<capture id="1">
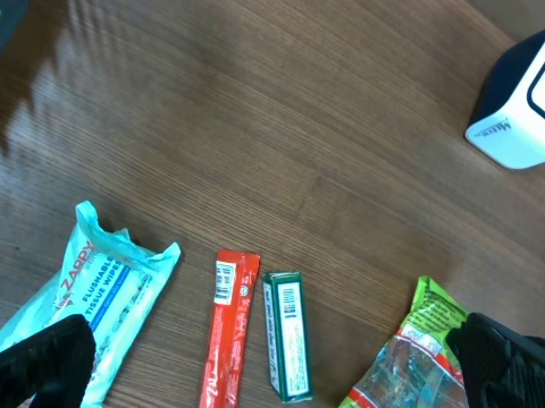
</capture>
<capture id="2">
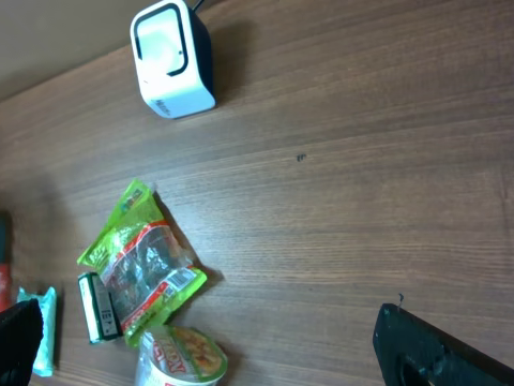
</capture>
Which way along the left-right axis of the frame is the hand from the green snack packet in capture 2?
Right

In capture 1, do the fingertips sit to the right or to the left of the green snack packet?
Left

